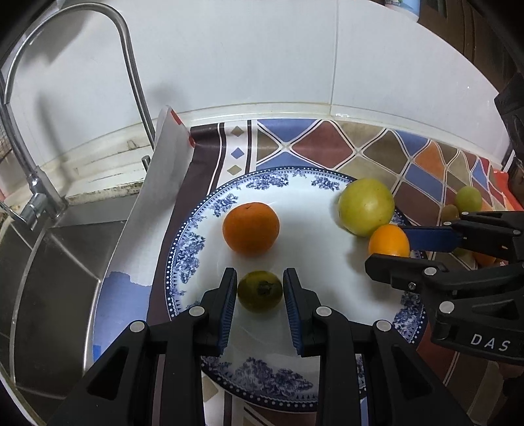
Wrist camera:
If the image were flipped left-to-right, on which side of the large yellow-green fruit at <366, 204> would the orange at <252, 226> be, right or left?
Right.
A puck slides from the large yellow-green fruit at <366, 204> horizontally toward the left border of the image. Will it go over the image's central vertical line?
Yes.
